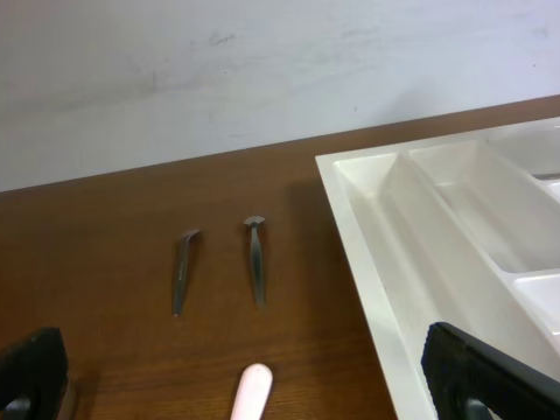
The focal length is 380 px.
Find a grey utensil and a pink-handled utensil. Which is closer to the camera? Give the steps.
Grey utensil: at (254, 221), depth ≈ 43.2 cm
Pink-handled utensil: at (254, 385), depth ≈ 25.6 cm
Comparison: 25.6 < 43.2
Closer to the camera: pink-handled utensil
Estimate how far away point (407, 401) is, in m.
0.181
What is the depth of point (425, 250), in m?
0.341
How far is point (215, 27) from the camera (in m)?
0.530
